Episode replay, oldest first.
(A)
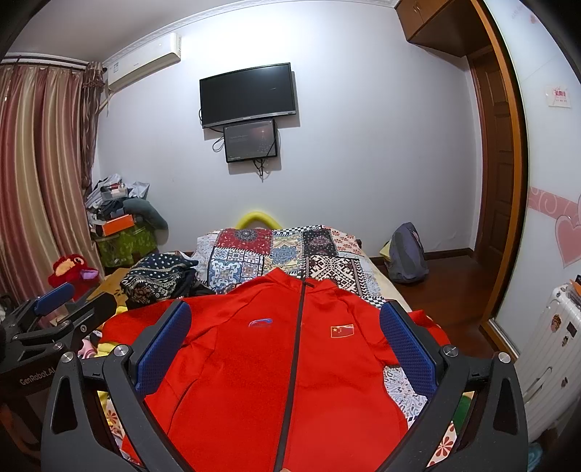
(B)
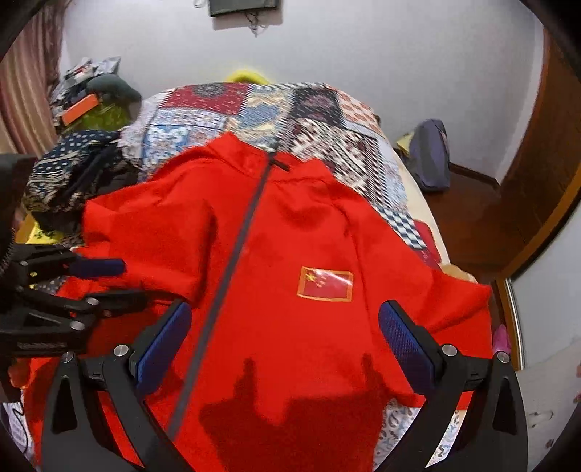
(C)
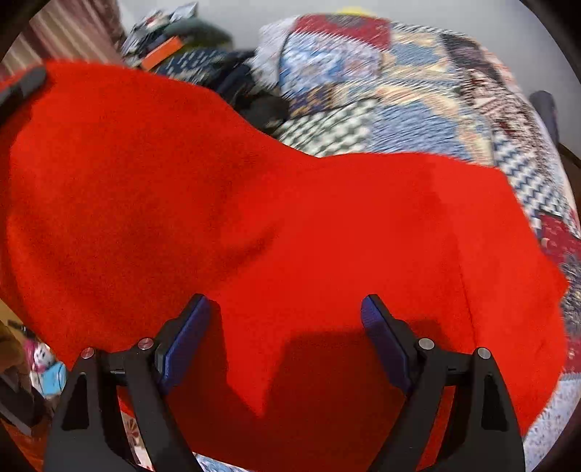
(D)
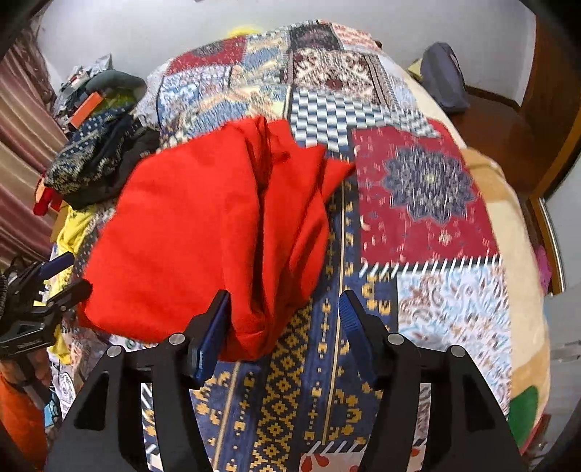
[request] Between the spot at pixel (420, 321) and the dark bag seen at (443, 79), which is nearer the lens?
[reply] The spot at pixel (420, 321)
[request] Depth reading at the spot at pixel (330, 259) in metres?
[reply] Approximately 0.20 m
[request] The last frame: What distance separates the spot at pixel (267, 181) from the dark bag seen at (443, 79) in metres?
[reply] Approximately 1.37 m
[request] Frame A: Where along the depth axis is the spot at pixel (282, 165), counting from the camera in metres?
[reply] Approximately 1.62 m
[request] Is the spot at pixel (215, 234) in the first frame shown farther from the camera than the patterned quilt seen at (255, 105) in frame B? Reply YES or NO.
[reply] YES
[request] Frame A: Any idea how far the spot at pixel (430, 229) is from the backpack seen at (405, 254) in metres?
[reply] Approximately 0.47 m
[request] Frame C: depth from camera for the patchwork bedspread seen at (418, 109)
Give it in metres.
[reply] Approximately 0.20 m
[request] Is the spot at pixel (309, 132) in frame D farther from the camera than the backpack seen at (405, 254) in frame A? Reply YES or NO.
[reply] NO
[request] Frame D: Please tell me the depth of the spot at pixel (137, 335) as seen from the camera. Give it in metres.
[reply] Approximately 0.13 m
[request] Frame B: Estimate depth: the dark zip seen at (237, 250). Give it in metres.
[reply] Approximately 0.26 m
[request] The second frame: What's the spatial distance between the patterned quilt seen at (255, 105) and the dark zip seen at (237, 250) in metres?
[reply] Approximately 0.51 m
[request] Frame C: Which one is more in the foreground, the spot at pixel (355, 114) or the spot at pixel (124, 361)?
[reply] The spot at pixel (124, 361)
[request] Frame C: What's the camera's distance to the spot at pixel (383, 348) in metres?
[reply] Approximately 0.08 m
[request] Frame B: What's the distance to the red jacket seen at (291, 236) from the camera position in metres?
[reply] Approximately 0.28 m
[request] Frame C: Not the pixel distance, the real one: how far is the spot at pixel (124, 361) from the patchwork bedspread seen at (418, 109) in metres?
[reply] Approximately 0.33 m
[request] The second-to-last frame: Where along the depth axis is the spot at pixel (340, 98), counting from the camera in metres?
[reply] Approximately 0.27 m
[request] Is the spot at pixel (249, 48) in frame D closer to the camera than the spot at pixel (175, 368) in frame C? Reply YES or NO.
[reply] NO
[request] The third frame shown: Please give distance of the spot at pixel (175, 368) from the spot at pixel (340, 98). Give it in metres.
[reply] Approximately 0.35 m
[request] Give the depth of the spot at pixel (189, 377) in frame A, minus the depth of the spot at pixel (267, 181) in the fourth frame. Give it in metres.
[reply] 0.16 m
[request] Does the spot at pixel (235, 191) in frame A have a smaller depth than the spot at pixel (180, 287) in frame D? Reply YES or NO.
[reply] NO
